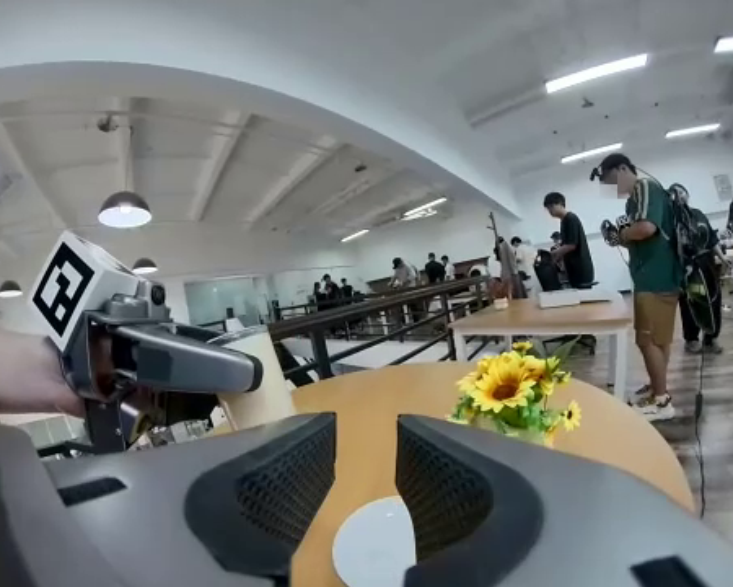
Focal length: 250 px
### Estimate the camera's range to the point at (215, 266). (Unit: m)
5.82 metres.

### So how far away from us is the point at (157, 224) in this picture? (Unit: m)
4.90 metres.

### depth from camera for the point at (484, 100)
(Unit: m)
3.03 metres.

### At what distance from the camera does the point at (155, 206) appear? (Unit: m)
4.32 metres.

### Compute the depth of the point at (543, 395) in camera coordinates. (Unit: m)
0.28 metres.

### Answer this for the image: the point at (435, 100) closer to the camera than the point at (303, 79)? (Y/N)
N.

